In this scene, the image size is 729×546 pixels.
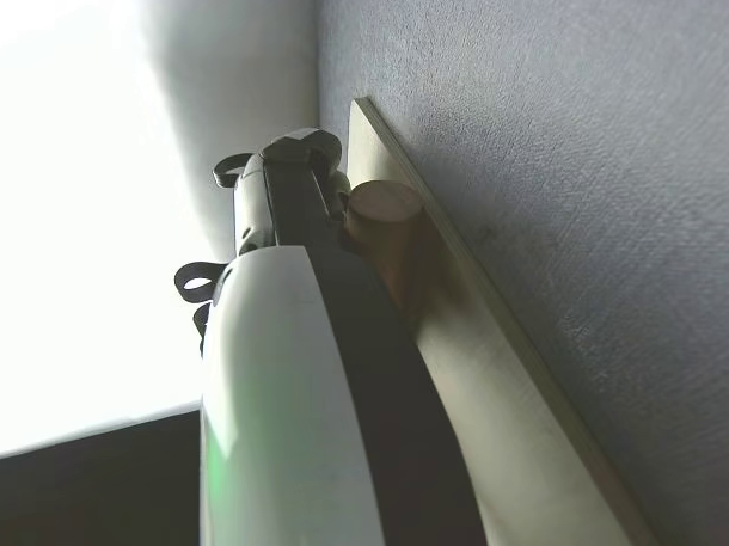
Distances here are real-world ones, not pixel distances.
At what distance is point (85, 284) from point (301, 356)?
38.6cm

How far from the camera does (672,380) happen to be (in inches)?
2.69

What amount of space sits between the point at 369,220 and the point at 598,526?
105mm

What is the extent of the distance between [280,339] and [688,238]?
0.072 m

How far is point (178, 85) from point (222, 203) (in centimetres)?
9.4

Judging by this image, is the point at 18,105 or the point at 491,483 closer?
the point at 491,483

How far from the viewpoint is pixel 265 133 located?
28.8 centimetres

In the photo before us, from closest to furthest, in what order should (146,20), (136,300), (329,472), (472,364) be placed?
1. (329,472)
2. (472,364)
3. (146,20)
4. (136,300)

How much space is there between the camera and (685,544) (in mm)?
69

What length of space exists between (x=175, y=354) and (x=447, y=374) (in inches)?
15.90

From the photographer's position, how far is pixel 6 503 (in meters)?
0.467

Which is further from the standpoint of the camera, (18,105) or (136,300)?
(136,300)

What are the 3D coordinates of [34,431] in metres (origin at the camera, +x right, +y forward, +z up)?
(-0.449, 0.484, -0.214)

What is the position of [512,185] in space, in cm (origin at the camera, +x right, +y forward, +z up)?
(4.0, 10.4, 2.4)

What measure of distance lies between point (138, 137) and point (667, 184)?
0.309 metres

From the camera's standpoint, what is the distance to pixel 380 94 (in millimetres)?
174

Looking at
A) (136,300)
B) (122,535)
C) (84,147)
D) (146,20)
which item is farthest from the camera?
(122,535)

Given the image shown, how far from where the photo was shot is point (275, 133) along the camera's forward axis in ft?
0.948

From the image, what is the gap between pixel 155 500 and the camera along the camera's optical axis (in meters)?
0.487

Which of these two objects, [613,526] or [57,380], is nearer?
[613,526]

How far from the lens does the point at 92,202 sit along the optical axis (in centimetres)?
30.0

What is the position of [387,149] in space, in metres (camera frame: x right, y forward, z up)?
(0.010, 0.164, 0.052)

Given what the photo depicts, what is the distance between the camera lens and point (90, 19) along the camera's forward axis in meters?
0.223
